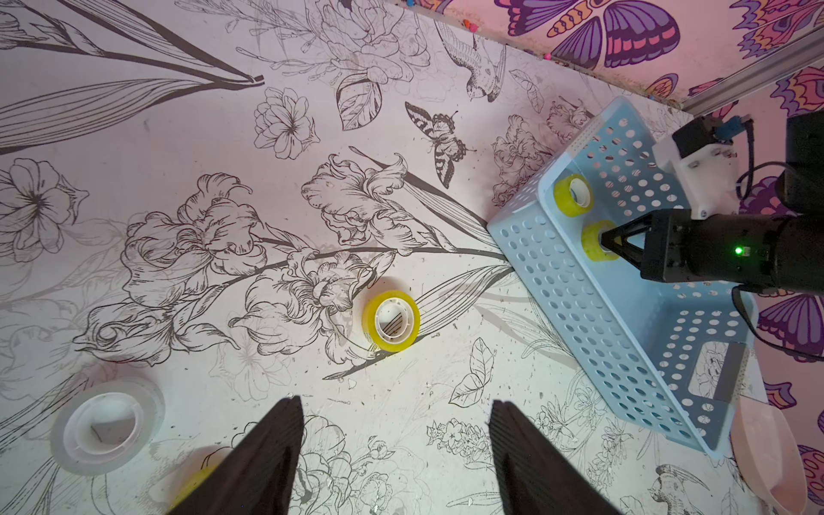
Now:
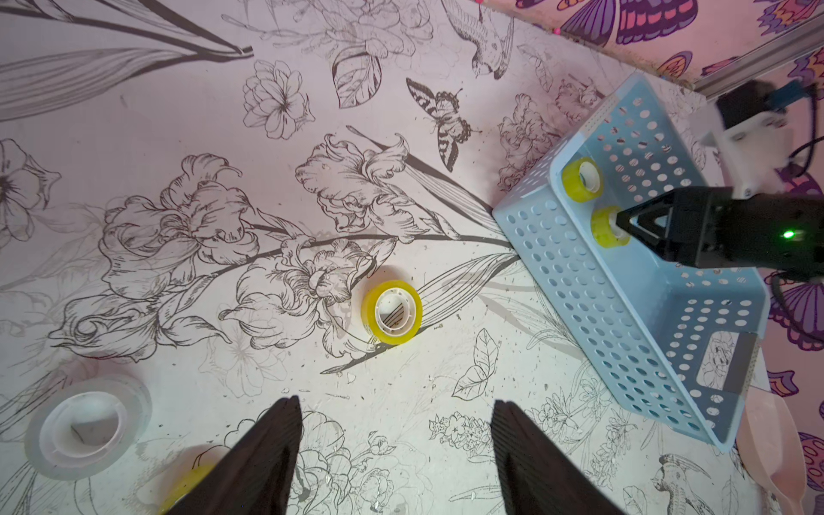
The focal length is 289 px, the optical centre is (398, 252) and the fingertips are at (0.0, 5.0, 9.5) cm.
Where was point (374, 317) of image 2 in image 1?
[374, 325]
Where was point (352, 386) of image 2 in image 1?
[353, 392]
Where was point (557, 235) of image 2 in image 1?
[547, 248]
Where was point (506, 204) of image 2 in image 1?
[500, 218]
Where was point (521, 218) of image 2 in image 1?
[513, 231]
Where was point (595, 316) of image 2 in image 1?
[586, 325]
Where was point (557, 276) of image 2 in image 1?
[549, 287]
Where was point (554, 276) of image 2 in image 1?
[546, 287]
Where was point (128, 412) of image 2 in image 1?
[145, 413]
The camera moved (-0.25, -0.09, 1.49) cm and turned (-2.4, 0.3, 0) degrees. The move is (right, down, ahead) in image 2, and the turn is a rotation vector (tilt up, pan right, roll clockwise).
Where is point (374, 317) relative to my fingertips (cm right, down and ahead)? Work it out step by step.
Same point in image 1: (374, 325)
Lens distortion: small
Corrected for the turn = (374, 325) rotated by (2.4, -0.3, 0) degrees = (373, 312)
Disparity in y = 312 − 317 = -5 px, too small to triangulate
Depth ≈ 22.2 cm
Right of the camera ≈ -1.9 cm
Down from the camera ≈ 4.7 cm
Offset = (right, down, depth) − fingertips = (-1.9, 4.7, 22.2) − (0.0, 5.0, 9.5) = (-1.9, -0.3, 12.7) cm
Would the fingertips close on that exact spot? no
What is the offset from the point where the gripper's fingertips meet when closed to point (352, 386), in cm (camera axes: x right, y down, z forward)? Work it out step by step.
Same point in image 1: (353, 392)
Lens distortion: small
Corrected for the turn = (353, 392) rotated by (2.4, -0.3, 0) degrees = (352, 377)
Disparity in y = 377 − 386 = -9 px, too small to triangulate
Depth ≈ 22.5 cm
Right of the camera ≈ -3.5 cm
Down from the camera ≈ 9.8 cm
Offset = (right, down, depth) − fingertips = (-3.5, 9.8, 22.5) − (0.0, 5.0, 9.5) = (-3.5, 4.8, 13.0) cm
Would the fingertips close on that exact spot? no
